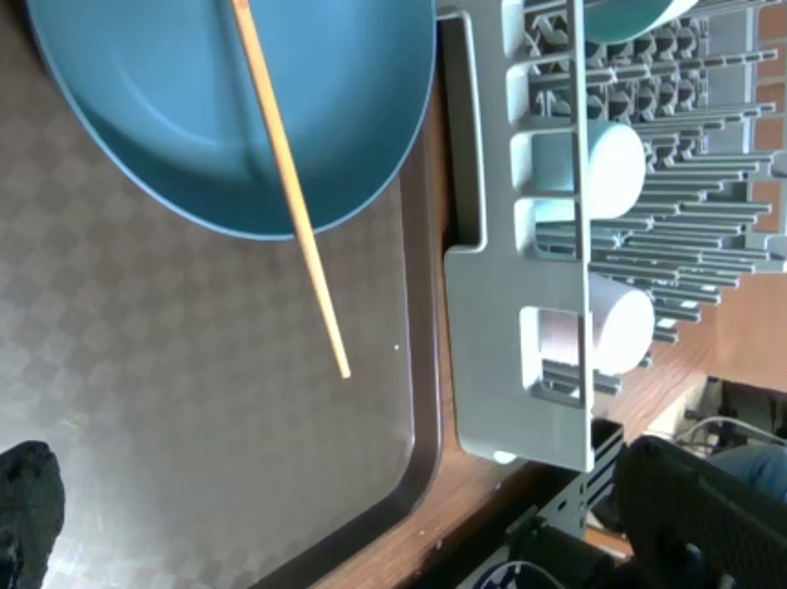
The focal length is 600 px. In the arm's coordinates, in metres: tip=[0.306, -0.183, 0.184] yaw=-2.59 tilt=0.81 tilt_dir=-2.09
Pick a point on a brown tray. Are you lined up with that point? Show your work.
Brown tray: at (43, 314)
Spot straight below the gripper: (7, 306)
Gap right in the image ≈ 0.013 m
Gap up in the image ≈ -0.006 m
Image right, in the arm's axes = (cos(yaw), sin(yaw)) = (cos(-2.59), sin(-2.59)) = (-0.852, -0.524)
Image up, in the arm's axes = (-sin(yaw), cos(yaw)) = (0.524, -0.852)
Move = gap right × image right + gap up × image up = 0.013 × (-0.852, -0.524) + (-0.006) × (0.524, -0.852) = (-0.014, -0.002) m
Goal = tip + move = (0.306, -0.183) + (-0.014, -0.002) = (0.292, -0.185) m
Length of the move = √((-0.014)² + (-0.002)²) = 0.014 m
Lined up (within 0.02 m)? 0.014 < 0.02, so yes
